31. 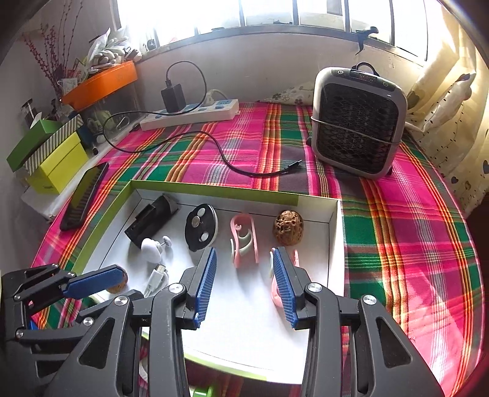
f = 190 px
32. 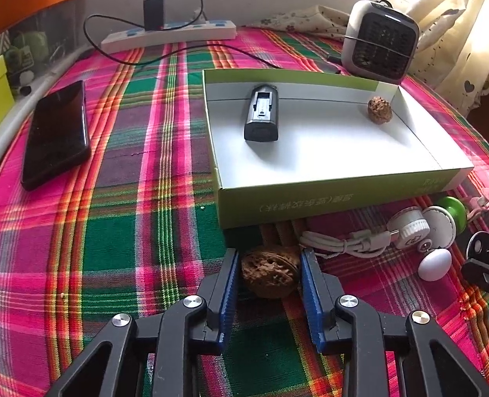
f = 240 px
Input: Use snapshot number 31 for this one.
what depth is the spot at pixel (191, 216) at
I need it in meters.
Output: 0.182
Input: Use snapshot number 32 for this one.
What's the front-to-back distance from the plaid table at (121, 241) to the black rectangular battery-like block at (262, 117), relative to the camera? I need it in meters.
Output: 0.045
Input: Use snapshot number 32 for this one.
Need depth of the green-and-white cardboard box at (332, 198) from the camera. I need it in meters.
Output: 0.135
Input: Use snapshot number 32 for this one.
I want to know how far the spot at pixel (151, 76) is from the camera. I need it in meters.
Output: 0.259
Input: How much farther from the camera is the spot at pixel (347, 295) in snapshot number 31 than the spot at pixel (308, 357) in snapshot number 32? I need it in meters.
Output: 0.029
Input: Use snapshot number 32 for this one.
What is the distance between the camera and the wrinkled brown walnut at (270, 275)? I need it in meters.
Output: 0.106
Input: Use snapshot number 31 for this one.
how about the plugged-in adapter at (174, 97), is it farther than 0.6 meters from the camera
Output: No
